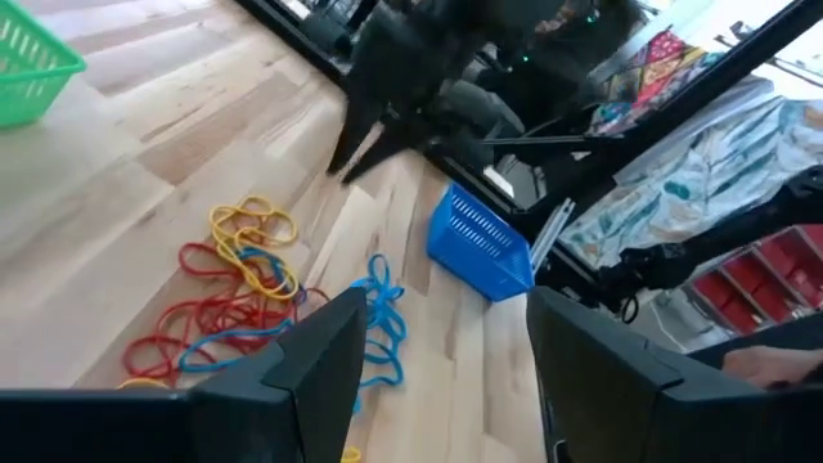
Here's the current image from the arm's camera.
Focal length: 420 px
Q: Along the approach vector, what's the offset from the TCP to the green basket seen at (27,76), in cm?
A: approx. 17.6 cm
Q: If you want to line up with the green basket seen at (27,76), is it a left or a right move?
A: left
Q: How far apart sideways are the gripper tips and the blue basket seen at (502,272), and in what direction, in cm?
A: 9.9 cm to the right
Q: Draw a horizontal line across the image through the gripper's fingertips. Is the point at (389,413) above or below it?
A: below
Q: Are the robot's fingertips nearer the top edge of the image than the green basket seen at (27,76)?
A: no
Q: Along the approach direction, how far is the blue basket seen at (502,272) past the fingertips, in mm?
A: approx. 382 mm
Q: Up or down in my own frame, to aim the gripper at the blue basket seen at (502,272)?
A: down
